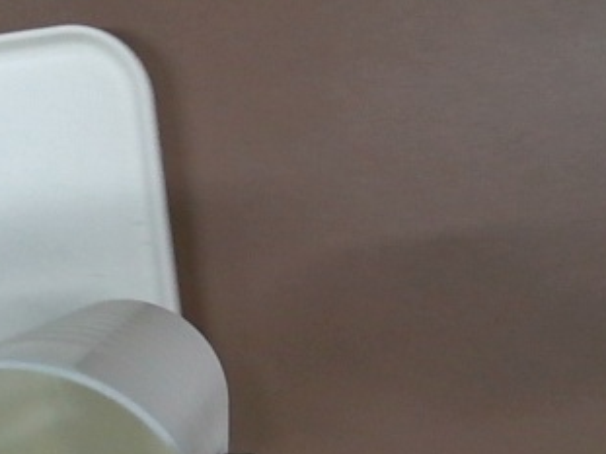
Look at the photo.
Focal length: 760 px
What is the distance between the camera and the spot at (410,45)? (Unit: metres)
0.315 m

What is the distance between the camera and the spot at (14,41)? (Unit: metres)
0.310 m

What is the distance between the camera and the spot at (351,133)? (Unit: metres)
0.318 m

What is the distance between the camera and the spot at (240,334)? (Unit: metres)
0.326 m

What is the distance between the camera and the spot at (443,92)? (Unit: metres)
0.316 m

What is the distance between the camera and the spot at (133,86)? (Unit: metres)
0.312 m

